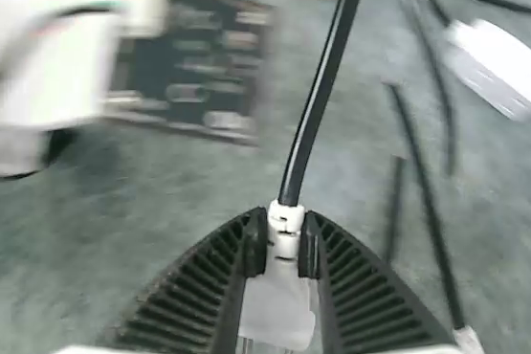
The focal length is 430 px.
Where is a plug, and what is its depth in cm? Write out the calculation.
Position in the image: (488, 58)
Opposite edges: (479, 94), (520, 42)
Size in the image = sqrt((520 - 479)**2 + (94 - 42)**2) = 66 px
Physical size ~ 3.2 cm
Distance = focal length * physical size / size in the image = 430 * 3.2 / 66 = 20.8 cm
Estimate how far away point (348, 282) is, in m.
0.098
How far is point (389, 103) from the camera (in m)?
0.227
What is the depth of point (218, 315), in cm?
8.9
